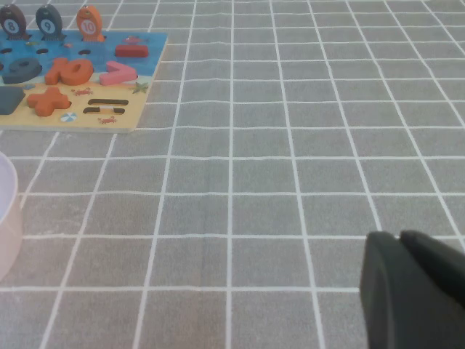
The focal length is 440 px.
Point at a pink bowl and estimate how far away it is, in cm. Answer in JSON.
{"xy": [11, 243], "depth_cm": 25.1}
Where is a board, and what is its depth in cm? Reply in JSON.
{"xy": [100, 108], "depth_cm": 38.4}
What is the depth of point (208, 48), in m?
0.474
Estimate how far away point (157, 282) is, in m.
0.256
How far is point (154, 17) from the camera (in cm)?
53.6
